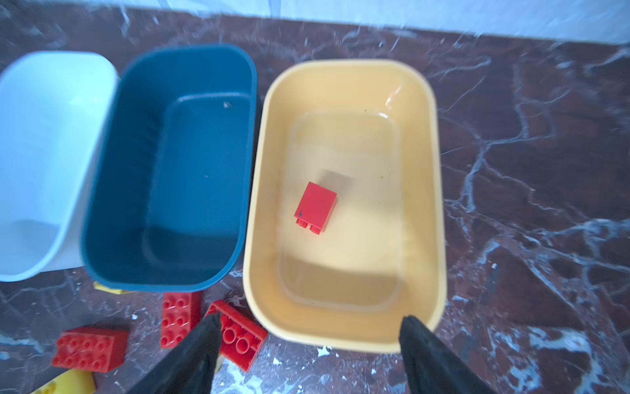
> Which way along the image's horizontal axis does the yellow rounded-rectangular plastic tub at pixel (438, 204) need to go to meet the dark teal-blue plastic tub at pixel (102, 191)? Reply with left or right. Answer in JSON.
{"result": "left"}
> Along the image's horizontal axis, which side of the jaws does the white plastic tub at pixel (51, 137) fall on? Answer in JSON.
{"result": "left"}
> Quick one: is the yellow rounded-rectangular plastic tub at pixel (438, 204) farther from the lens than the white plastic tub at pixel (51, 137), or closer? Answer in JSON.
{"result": "closer"}
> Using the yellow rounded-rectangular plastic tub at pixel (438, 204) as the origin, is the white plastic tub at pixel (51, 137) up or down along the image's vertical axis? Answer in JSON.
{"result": "up"}
